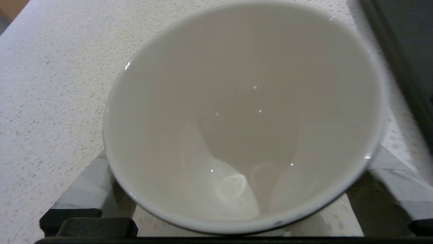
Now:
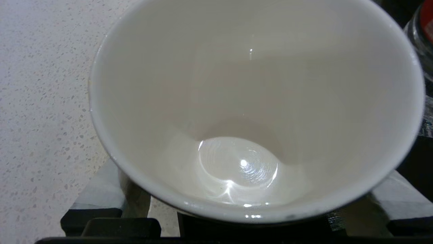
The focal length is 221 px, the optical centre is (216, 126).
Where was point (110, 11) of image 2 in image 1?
out of view
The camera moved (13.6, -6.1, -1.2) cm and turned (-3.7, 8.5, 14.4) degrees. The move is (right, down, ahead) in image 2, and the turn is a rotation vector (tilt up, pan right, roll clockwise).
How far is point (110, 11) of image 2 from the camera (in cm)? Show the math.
In image 1: out of view, so can't triangulate
Depth by eye: about 27.0 cm
